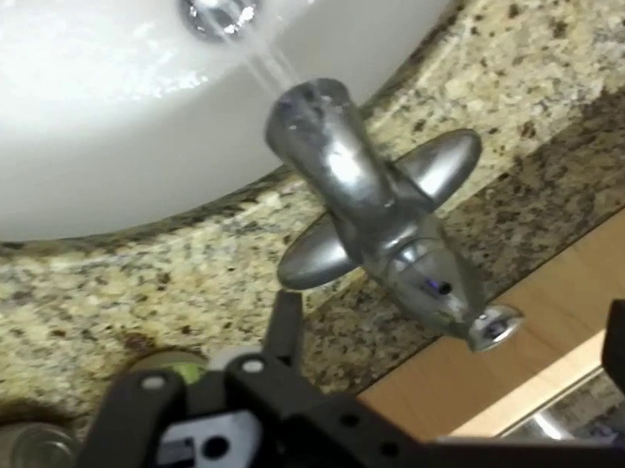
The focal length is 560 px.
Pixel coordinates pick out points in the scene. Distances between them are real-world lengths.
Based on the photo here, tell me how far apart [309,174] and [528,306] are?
17.3 centimetres

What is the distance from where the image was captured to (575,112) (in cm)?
38.6

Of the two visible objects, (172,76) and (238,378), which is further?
(172,76)

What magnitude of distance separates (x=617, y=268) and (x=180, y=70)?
324 mm

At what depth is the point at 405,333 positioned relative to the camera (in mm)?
369

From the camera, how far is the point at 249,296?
388 mm

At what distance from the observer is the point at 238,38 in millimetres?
424

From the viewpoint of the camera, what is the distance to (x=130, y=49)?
15.77 inches

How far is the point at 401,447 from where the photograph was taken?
0.08m

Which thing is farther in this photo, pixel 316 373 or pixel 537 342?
pixel 316 373

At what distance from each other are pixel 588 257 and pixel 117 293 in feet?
0.95

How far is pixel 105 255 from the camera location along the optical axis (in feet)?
1.08

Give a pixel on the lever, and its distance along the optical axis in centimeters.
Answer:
(497, 328), 22.1 centimeters

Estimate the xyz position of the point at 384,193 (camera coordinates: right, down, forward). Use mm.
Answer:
(35, -20, 265)

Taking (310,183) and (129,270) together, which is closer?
(310,183)

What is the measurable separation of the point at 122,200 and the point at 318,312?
159mm

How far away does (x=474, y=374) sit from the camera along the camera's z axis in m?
0.33

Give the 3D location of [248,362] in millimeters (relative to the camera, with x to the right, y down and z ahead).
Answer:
(-13, 26, 115)

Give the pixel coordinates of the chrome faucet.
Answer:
(357, 174)
